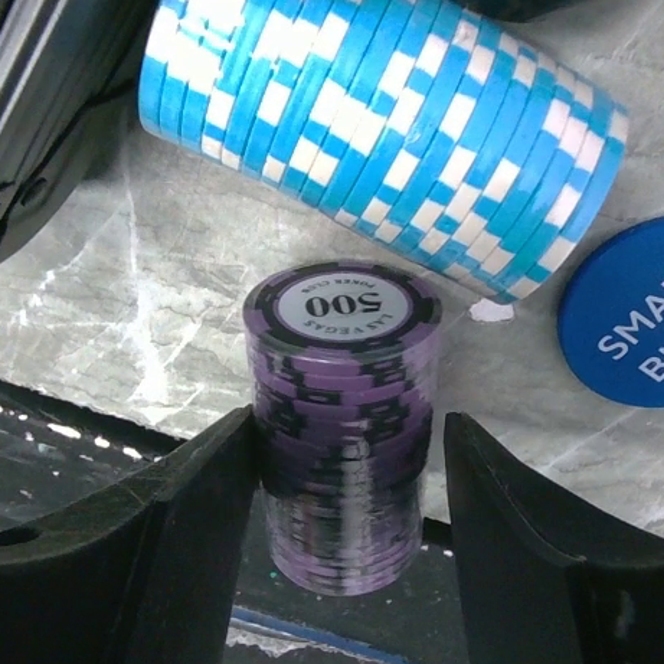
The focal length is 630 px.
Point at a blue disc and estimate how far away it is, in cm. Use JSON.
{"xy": [657, 310], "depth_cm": 13.8}
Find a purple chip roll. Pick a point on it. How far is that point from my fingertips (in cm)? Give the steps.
Where the fingertips would meet: pixel (348, 421), depth: about 14.9 cm
Purple chip roll: pixel (344, 476), depth: about 12.1 cm
Ahead = object depth - fingertip depth = 12.1 - 14.9 = -2.8 cm
Right of the fingertips: about 0.0 cm
Down from the fingertips: about 0.7 cm
Total distance = sqrt(ahead^2 + right^2 + down^2) = sqrt((-2.8)^2 + 0.0^2 + 0.7^2) = 2.9 cm
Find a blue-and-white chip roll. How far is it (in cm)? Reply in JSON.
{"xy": [392, 138], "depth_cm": 8.8}
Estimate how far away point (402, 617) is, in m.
0.21
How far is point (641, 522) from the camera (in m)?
0.18
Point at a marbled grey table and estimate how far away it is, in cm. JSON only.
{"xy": [154, 303], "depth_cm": 15.4}
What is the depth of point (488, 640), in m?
0.09
